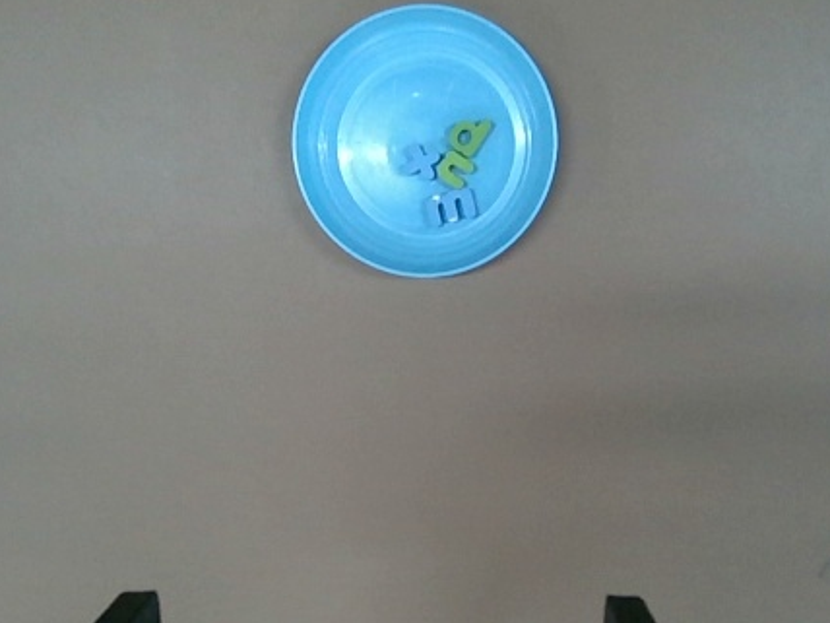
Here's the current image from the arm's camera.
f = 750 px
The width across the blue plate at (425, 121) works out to 0.199 metres.
